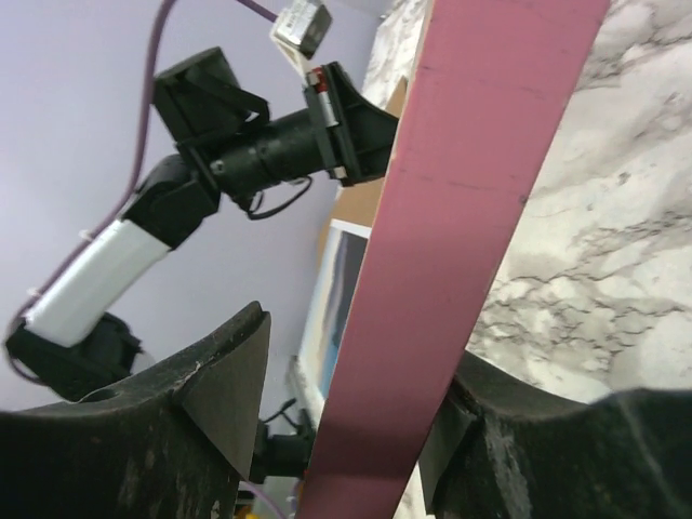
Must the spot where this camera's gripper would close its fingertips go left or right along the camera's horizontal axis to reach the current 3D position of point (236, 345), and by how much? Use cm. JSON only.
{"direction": "left", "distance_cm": 2.3}

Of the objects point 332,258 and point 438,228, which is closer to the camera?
point 438,228

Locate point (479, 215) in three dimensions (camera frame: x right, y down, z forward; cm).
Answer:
(2.0, -0.7, 6.6)

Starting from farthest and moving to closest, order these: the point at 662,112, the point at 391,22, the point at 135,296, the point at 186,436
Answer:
the point at 135,296 → the point at 391,22 → the point at 662,112 → the point at 186,436

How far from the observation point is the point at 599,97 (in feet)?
0.89

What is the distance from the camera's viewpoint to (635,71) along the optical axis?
0.814ft

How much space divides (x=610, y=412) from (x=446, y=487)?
54 mm

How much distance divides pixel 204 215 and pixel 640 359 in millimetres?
343

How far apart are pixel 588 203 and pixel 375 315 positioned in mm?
240

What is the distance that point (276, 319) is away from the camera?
0.93m

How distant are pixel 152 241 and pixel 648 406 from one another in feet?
1.40

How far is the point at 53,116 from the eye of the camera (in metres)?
0.75

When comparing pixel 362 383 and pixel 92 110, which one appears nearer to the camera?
pixel 362 383

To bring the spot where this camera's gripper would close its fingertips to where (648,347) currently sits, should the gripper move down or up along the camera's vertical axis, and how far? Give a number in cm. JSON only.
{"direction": "down", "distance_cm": 2.3}

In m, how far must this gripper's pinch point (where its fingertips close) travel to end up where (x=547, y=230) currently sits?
0.21

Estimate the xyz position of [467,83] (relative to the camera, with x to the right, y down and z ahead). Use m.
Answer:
(0.016, -0.025, 0.059)

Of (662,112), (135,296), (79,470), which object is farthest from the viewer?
(135,296)

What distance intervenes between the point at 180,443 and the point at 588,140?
29.3 centimetres

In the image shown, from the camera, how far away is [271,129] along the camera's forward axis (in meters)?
0.37

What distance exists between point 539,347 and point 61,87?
87.4cm

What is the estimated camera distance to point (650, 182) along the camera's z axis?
22.6 cm

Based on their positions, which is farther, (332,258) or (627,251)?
(332,258)

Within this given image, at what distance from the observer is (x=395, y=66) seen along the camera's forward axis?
67.1cm

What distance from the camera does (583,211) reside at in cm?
26.5

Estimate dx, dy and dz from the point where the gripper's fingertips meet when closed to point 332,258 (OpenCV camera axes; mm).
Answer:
(-26, -26, 642)

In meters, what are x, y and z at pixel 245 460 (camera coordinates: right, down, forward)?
(-0.029, 0.056, 0.119)

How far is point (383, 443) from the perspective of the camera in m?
0.09
